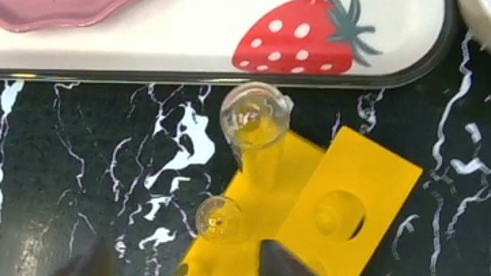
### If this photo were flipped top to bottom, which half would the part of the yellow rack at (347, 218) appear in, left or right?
Right.

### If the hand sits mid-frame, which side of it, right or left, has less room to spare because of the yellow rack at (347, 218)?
Right.

